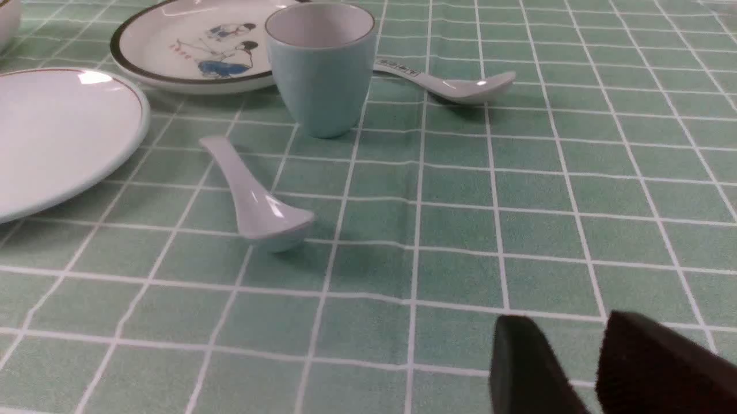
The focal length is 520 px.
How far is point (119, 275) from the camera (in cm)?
29.0
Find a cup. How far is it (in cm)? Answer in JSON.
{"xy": [320, 33], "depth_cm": 37.5}
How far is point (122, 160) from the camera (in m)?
0.34
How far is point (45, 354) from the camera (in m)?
0.25
